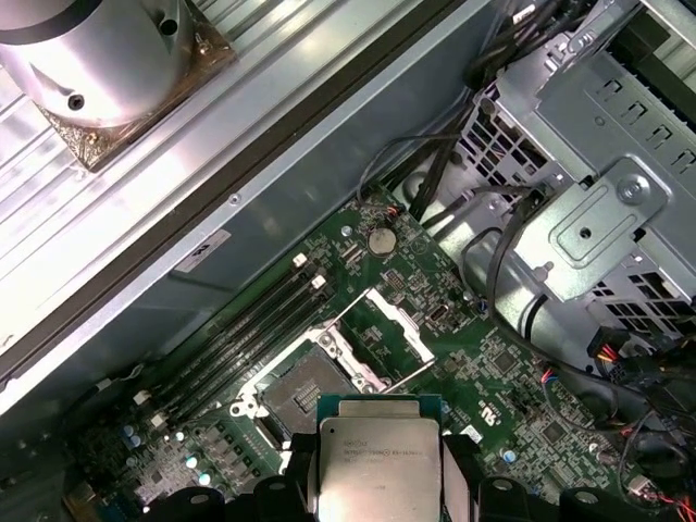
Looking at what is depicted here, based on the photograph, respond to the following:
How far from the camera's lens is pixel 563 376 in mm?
312

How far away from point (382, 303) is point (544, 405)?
0.442 ft

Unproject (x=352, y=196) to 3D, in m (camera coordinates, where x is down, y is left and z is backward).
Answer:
(-0.053, -0.004, -0.321)

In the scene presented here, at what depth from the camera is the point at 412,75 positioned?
20.9 centimetres

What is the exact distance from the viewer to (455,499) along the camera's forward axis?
4.88 inches

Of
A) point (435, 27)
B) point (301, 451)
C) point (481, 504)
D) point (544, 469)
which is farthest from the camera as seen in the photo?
point (544, 469)

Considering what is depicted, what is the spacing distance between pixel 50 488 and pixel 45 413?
4.9 cm

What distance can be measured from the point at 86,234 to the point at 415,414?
0.325m

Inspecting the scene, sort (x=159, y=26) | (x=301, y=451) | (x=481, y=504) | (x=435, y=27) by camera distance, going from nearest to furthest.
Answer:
(x=481, y=504) → (x=301, y=451) → (x=435, y=27) → (x=159, y=26)

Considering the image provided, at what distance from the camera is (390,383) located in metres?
0.308

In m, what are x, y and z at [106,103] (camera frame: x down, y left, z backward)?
(-0.128, 0.189, -0.333)

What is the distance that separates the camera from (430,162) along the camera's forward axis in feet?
1.119

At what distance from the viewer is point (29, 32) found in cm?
26.4

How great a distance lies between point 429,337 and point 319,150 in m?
0.174

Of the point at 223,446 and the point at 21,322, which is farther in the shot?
the point at 21,322

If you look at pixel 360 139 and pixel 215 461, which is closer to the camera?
pixel 360 139

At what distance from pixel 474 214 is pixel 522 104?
0.338 feet

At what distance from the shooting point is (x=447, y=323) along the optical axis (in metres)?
0.312

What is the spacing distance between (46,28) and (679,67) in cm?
46.0

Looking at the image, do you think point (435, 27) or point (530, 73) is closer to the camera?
point (435, 27)

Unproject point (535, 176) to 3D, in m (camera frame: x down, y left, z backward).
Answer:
(-0.057, -0.118, -0.269)

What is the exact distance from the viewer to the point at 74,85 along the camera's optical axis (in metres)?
0.316

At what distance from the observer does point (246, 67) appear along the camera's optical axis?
36.4cm
